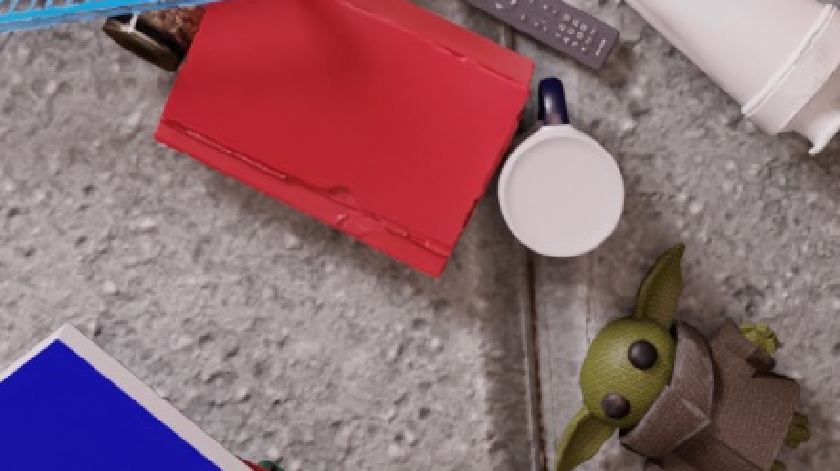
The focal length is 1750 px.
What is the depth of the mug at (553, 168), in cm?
114.3
